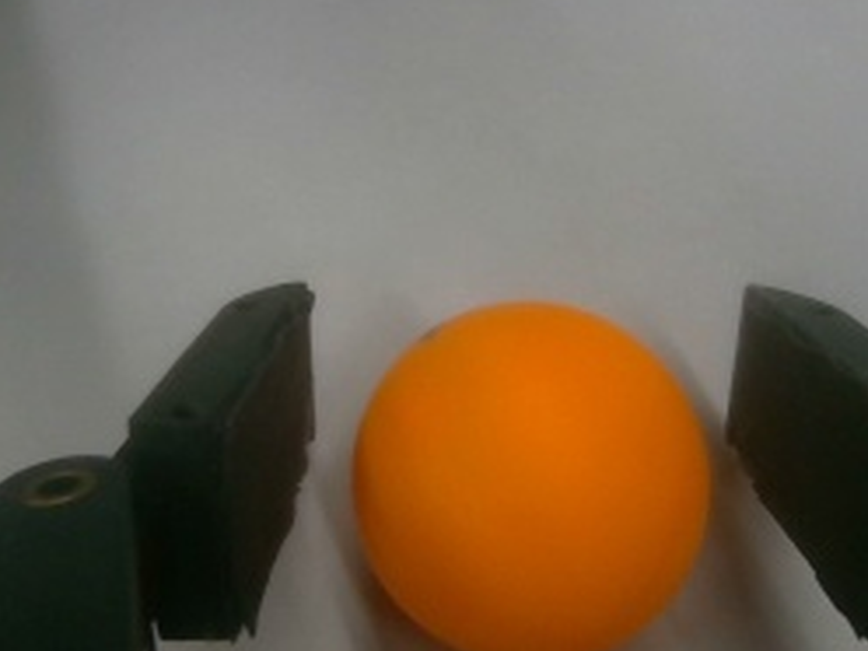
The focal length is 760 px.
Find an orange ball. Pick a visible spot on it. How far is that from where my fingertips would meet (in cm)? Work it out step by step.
Where the fingertips would meet: pixel (513, 331), depth ≈ 11.2 cm
Orange ball: pixel (533, 481), depth ≈ 7.3 cm
Forward = object depth − fingertip depth = 7.3 − 11.2 = -3.9 cm
Right of the fingertips ≈ -0.1 cm
Down from the fingertips ≈ 1.2 cm
Total distance = √(forward² + right² + down²) = √((-3.9)² + (-0.1)² + 1.2²) = 4.1 cm
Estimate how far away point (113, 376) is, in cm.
12.0
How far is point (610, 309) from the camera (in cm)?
12.5
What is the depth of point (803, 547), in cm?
8.0
